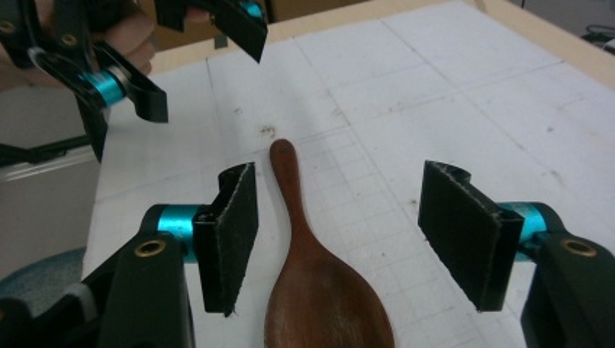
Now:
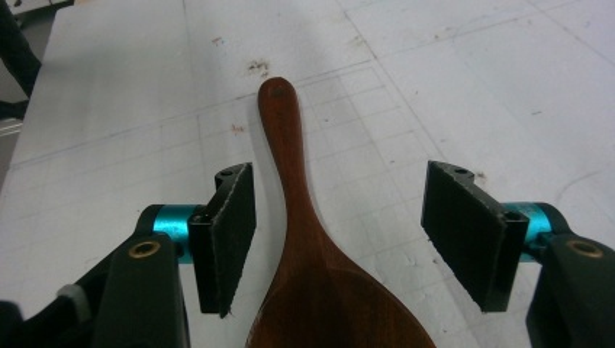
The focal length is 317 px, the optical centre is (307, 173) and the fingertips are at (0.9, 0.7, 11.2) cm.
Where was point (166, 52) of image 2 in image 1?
[200, 119]
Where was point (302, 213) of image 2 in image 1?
[300, 226]
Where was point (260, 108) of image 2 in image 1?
[271, 159]
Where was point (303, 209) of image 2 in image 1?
[301, 223]
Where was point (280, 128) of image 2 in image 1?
[285, 173]
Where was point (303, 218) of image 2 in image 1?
[301, 229]
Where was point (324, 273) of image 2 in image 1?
[314, 261]
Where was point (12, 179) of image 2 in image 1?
[98, 209]
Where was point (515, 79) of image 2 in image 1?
[440, 138]
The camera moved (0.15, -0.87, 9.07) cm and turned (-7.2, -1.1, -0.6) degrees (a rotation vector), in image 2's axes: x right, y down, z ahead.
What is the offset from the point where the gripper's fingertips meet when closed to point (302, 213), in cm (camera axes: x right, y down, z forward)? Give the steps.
Same point in image 1: (300, 226)
Lens distortion: small
Without the rotation = (300, 226) rotated by (7.2, 1.1, 0.6) degrees = (306, 186)
Shift in y = 186 - 213 = -27 px
Pixels from centre = 186 - 173 = 13 px
Depth = (focal length × move down - pixels from centre × move ahead) / shift = (317 × (-0.87) - 13 × 9.07) / (-27) = (-275.79 - 117.91) / (-27) = -393.7 / (-27) = 14.6 cm
Right of the camera = (x - centre x) × depth / focal length = (302 - 307) × 14.6 / 317 = -0.2 cm
Down from the camera = (y - centre y) × depth / focal length = (213 - 173) × 14.6 / 317 = 1.8 cm
Offset = (right, down, depth) - fingertips = (-0.2, 1.8, 14.6) - (0.9, 0.7, 11.2) = (-1.1, 1.1, 3.4) cm
Between the fingers? no
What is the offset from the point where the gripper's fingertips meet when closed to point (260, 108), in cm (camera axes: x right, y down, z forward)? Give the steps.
Same point in image 1: (271, 159)
Lens distortion: small
Without the rotation = (271, 159) rotated by (7.2, 1.1, 0.6) degrees = (277, 118)
Shift in x = 277 - 260 = 17 px
Pixels from centre = 277 - 307 = -30 px
Depth = (focal length × move right - pixels from centre × move ahead) / shift = (317 × 0.15 - (-30) × 9.07) / 17 = (47.55 - (-272.1)) / 17 = 319.65 / 17 = 18.8 cm
Right of the camera = (x - centre x) × depth / focal length = (260 - 307) × 18.8 / 317 = -2.8 cm
Down from the camera = (y - centre y) × depth / focal length = (108 - 173) × 18.8 / 317 = -3.9 cm
Offset = (right, down, depth) - fingertips = (-2.8, -3.9, 18.8) - (0.9, 0.7, 11.2) = (-3.7, -4.6, 7.6) cm
Between the fingers? no
